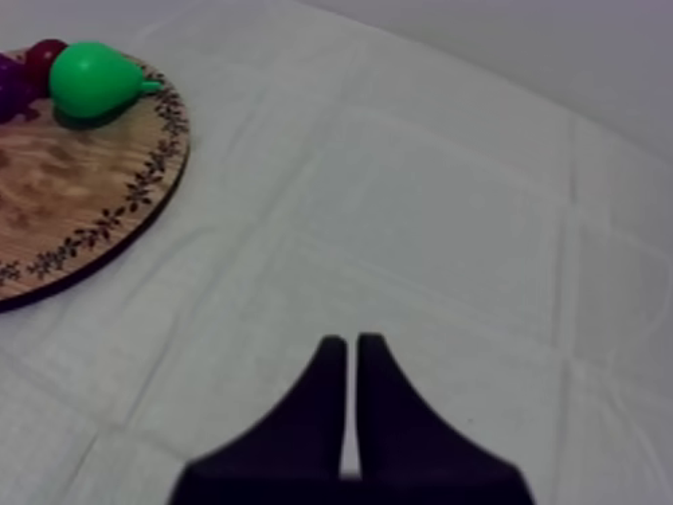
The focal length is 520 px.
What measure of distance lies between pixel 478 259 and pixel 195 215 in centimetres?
20.6

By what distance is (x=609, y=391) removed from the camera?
31.5cm

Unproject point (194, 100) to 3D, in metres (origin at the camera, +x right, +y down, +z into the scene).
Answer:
(-0.127, -0.134, 0.437)

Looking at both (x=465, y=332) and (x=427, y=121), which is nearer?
(x=465, y=332)

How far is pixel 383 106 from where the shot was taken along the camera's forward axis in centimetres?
48.4

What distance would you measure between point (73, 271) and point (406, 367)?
0.212 m

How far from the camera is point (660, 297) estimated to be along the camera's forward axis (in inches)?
15.40

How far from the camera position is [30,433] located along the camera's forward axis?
0.232 m

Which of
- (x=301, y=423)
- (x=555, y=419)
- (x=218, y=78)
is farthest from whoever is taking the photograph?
(x=218, y=78)

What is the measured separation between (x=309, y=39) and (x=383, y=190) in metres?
0.244

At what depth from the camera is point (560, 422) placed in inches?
11.51

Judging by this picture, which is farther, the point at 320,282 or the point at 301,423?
the point at 320,282

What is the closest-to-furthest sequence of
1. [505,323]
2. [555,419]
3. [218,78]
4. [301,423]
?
[301,423] < [555,419] < [505,323] < [218,78]

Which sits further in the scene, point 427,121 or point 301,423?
point 427,121

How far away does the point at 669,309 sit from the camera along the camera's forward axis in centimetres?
38.3

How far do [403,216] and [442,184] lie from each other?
58 mm

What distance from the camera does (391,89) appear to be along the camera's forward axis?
50.5 cm

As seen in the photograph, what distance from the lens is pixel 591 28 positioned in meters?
0.517

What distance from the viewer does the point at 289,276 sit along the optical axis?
33.4 cm

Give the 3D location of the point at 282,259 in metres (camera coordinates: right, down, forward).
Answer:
(-0.035, 0.005, 0.341)

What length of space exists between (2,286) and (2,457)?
107mm

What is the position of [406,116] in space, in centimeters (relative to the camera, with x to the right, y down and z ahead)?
(6.5, -12.9, 47.9)

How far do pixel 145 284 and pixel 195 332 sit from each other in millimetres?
47
